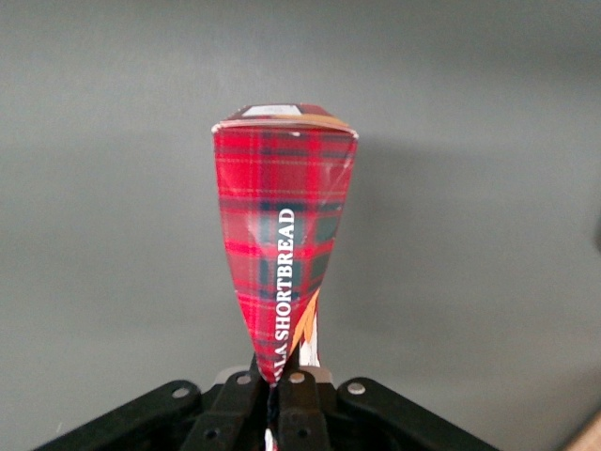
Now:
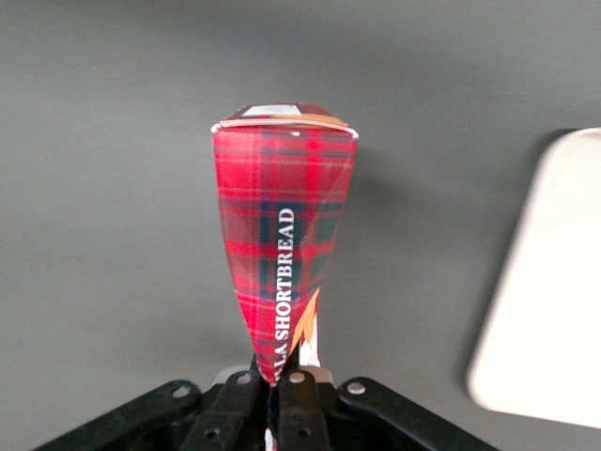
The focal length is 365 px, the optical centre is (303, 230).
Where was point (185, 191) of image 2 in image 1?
[375, 122]
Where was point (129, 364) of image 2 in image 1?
[336, 272]
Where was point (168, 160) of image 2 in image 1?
[360, 99]
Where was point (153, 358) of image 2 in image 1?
[355, 264]
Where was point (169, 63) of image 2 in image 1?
[358, 17]
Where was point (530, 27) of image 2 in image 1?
out of view
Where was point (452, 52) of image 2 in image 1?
out of view
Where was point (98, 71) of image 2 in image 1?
[301, 36]
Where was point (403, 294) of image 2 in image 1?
[555, 177]
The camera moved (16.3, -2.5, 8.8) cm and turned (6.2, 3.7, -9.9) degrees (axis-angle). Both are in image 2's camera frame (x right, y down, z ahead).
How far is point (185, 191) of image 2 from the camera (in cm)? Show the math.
Match in image 1: (375, 122)
Lens distortion: small
Corrected for the turn = (375, 122) rotated by (-6.2, -3.7, 9.9) degrees = (363, 176)
Parallax in x = 363 - 185 = 178 px
Pixels from centre = 363 - 303 = 60 px
Depth = (focal length × move right - pixels from centre × move ahead) / parallax = (365 × 16.3 - 60 × 8.8) / 178 = (5949.5 - 528) / 178 = 5421.5 / 178 = 30.5 cm
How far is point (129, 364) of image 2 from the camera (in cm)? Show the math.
Match in image 1: (336, 272)
Lens distortion: small
Corrected for the turn = (336, 272) rotated by (-6.2, -3.7, 9.9) degrees = (302, 315)
Parallax in x = 302 - 129 = 173 px
Pixels from centre = 302 - 303 = -1 px
Depth = (focal length × move right - pixels from centre × move ahead) / parallax = (365 × 16.3 - (-1) × 8.8) / 173 = (5949.5 - (-8.8)) / 173 = 5958.3 / 173 = 34.4 cm
